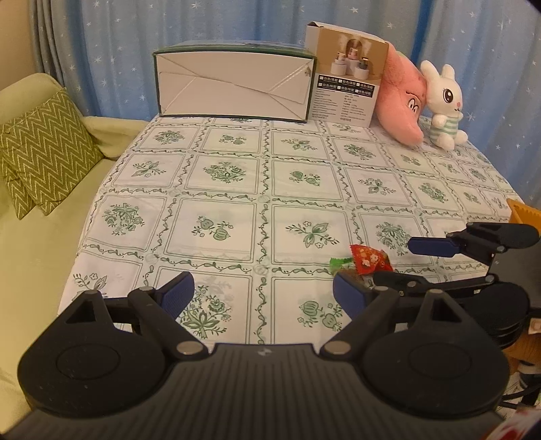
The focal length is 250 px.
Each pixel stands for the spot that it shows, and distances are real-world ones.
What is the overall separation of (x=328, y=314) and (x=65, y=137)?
1.039 metres

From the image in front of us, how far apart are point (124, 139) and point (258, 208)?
82.6 cm

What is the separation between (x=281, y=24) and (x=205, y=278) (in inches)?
29.22

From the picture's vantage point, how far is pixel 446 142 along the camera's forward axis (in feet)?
1.353

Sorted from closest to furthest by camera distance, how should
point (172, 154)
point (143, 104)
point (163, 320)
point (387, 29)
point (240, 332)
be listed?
point (163, 320)
point (240, 332)
point (172, 154)
point (387, 29)
point (143, 104)

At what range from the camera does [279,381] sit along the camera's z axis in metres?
0.048

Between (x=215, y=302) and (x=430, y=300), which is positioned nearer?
(x=430, y=300)

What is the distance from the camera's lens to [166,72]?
36.5 cm

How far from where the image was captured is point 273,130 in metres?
0.408

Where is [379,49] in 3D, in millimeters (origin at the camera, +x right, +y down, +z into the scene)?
(206, -294, 347)

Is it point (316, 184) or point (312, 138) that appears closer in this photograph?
point (316, 184)

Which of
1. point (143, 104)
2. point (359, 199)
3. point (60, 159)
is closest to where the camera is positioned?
point (359, 199)

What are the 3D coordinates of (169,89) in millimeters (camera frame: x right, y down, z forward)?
(-167, -221, 387)

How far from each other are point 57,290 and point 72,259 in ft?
0.352

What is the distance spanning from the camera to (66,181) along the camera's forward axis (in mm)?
732

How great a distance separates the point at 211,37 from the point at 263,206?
2.173ft

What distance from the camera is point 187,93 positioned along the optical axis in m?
0.395

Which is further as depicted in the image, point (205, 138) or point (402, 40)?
point (402, 40)

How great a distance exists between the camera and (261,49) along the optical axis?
35.9 centimetres

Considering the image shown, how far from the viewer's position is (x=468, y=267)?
233 mm

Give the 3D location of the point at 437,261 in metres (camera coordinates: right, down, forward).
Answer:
(0.201, 0.055, 0.239)

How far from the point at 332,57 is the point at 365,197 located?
260mm

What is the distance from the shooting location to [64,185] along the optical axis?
28.64 inches
